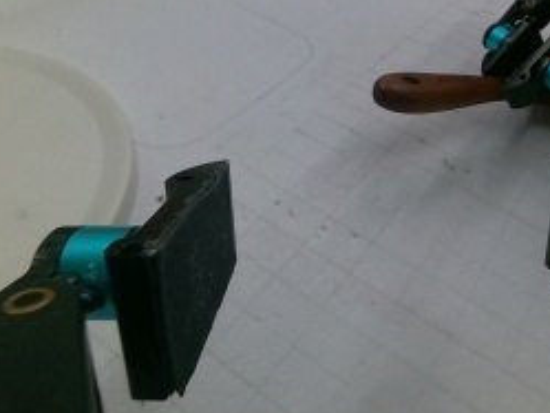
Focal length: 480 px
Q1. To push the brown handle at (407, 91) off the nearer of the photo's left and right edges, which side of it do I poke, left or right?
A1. left

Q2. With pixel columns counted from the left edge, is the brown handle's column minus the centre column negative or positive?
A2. positive

